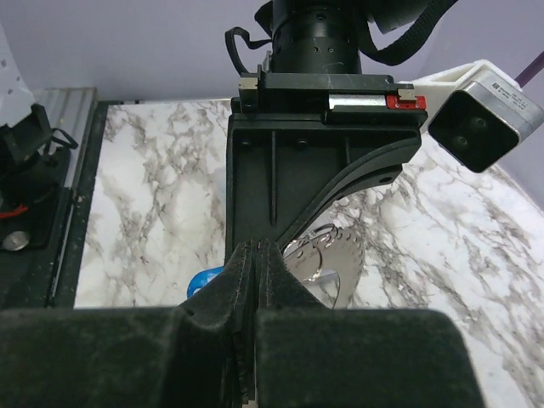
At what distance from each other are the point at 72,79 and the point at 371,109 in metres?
0.691

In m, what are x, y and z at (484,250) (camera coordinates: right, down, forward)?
(0.311, 0.065, 0.488)

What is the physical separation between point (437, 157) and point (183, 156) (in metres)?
0.465

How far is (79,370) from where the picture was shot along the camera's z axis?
2.9cm

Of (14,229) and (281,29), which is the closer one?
(281,29)

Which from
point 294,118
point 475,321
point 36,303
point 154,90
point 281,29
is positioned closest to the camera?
point 294,118

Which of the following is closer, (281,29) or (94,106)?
(281,29)

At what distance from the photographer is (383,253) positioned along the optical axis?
0.468 m

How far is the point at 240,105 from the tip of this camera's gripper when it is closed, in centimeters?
7.4

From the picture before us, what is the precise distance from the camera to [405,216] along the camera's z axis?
518 millimetres

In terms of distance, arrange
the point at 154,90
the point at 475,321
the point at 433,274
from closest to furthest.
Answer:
1. the point at 475,321
2. the point at 433,274
3. the point at 154,90

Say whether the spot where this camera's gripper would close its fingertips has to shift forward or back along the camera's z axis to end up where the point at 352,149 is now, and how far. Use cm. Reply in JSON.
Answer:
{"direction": "forward", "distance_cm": 2.9}

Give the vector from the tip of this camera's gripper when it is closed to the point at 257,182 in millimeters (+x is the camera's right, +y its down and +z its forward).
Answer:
(-3, -32, 25)

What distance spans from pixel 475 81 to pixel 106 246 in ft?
1.431

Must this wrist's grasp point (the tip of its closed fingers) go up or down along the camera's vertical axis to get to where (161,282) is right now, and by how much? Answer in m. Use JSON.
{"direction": "down", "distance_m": 0.075}

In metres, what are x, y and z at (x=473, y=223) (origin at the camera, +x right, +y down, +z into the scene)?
(0.313, 0.026, 0.522)

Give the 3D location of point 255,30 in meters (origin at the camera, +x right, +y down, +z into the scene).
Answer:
(-0.038, -0.345, 0.649)

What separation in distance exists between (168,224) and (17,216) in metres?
0.201

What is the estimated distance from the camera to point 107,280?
406 millimetres

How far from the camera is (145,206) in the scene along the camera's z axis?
485mm

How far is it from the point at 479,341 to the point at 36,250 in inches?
22.16

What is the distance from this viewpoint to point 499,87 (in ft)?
0.555

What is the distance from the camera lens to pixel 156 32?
2.029 ft

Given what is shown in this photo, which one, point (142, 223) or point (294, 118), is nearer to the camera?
point (294, 118)

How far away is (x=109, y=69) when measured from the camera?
65.0 centimetres

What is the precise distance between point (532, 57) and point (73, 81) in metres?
0.837

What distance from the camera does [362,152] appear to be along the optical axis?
17.8cm
